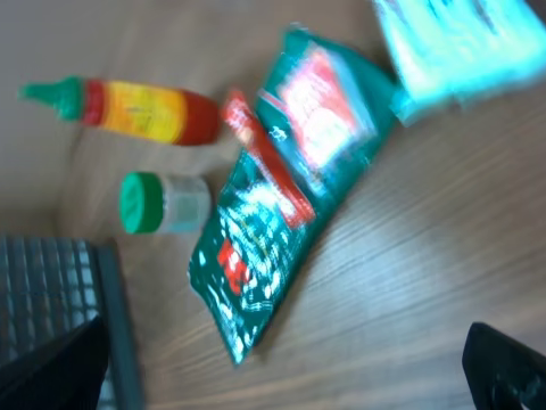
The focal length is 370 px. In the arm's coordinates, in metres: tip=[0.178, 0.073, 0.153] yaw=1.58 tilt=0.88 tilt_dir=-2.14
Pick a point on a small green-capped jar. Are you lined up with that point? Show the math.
Small green-capped jar: at (163, 202)
Going straight down, the gripper lands at: (494, 266)
Gap right in the picture ≈ -0.290 m
Gap up in the picture ≈ 0.038 m
Picture right, in the arm's axes = (cos(yaw), sin(yaw)) = (cos(1.58), sin(1.58)) = (-0.009, 1.000)
Picture up, in the arm's axes = (-sin(yaw), cos(yaw)) = (-1.000, -0.009)
Move = gap right × picture right + gap up × picture up = -0.290 × (-0.009, 1.000) + 0.038 × (-1.000, -0.009) = (-0.035, -0.290) m
New position = tip + move = (0.178, 0.073) + (-0.035, -0.290) = (0.143, -0.217) m
Distance to move = √((-0.035)² + (-0.290)²) = 0.292 m
Lined up (within 0.02 m)? 0.292 ≥ 0.02, so no
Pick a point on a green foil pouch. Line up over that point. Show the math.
Green foil pouch: at (269, 229)
Going straight down, the gripper lands at: (494, 266)
Gap right in the picture ≈ -0.181 m
Gap up in the picture ≈ 0.014 m
Picture right, in the arm's axes = (cos(yaw), sin(yaw)) = (cos(1.58), sin(1.58)) = (-0.009, 1.000)
Picture up, in the arm's axes = (-sin(yaw), cos(yaw)) = (-1.000, -0.009)
Move = gap right × picture right + gap up × picture up = -0.181 × (-0.009, 1.000) + 0.014 × (-1.000, -0.009) = (-0.012, -0.181) m
New position = tip + move = (0.178, 0.073) + (-0.012, -0.181) = (0.166, -0.108) m
Distance to move = √((-0.012)² + (-0.181)²) = 0.181 m
Lined up already (within 0.02 m)? 0.181 ≥ 0.02, so no
